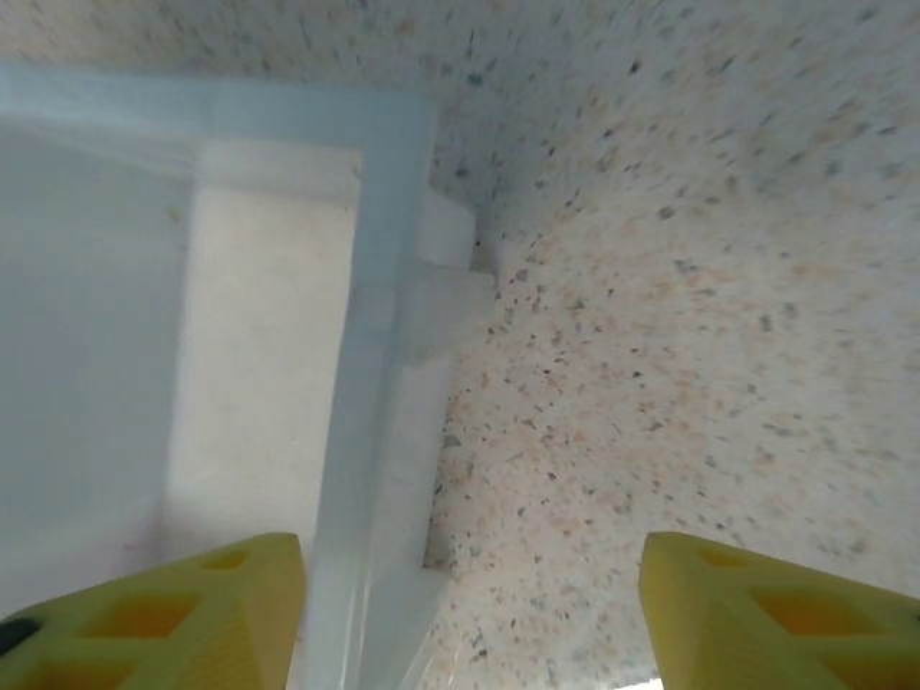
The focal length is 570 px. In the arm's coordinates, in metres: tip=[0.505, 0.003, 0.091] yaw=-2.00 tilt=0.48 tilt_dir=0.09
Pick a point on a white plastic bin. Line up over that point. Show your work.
White plastic bin: at (190, 222)
Spot straight below the gripper: (534, 453)
Gap right in the picture ≈ -0.117 m
Gap up in the picture ≈ 0.075 m
Picture right, in the arm's axes = (cos(yaw), sin(yaw)) = (cos(-2.00), sin(-2.00)) = (-0.416, -0.909)
Picture up, in the arm's axes = (-sin(yaw), cos(yaw)) = (0.909, -0.416)
Move = gap right * picture right + gap up * picture up = -0.117 * (-0.416, -0.909) + 0.075 * (0.909, -0.416) = (0.117, 0.075) m
Target = tip + move = (0.505, 0.003) + (0.117, 0.075) = (0.622, 0.078) m
Length of the move = sqrt(0.117^2 + 0.075^2) = 0.139 m
Lined up already (within 0.02 m)? 0.139 >= 0.02, so no
